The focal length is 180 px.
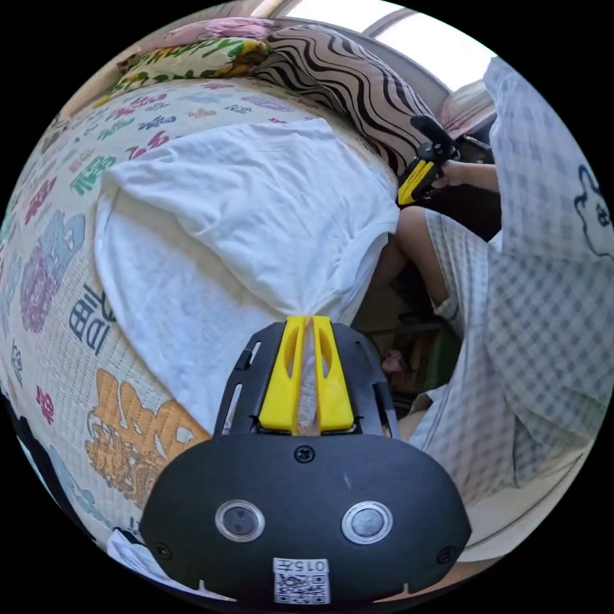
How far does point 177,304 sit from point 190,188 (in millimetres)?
162

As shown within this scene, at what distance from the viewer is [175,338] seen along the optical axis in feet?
0.466

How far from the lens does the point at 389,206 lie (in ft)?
1.217

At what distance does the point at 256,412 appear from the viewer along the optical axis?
62 millimetres

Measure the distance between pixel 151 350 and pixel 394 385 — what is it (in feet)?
3.194

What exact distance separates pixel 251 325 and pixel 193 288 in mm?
73

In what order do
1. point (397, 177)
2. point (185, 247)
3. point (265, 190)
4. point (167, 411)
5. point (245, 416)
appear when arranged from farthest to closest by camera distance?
point (397, 177), point (265, 190), point (185, 247), point (167, 411), point (245, 416)

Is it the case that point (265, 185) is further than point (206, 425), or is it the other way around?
point (265, 185)

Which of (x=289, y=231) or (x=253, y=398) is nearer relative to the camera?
(x=253, y=398)

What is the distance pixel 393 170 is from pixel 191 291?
72.9cm

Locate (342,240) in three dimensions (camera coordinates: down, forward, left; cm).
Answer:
(-11.3, 26.7, -5.0)

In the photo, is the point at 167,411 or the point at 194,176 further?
the point at 194,176

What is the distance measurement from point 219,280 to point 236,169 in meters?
0.187

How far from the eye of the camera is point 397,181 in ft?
1.612

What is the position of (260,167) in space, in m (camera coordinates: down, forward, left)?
(-0.233, 0.226, 0.081)

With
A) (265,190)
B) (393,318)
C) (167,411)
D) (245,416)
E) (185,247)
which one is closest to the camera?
(245,416)

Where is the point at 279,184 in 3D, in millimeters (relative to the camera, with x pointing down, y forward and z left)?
(-197, 233, 49)

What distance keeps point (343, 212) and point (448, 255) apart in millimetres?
260

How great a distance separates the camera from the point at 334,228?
264 millimetres

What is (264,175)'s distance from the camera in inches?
8.88

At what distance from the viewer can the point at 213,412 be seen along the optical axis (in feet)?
0.461

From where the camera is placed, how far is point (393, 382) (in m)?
0.840

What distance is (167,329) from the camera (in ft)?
0.459
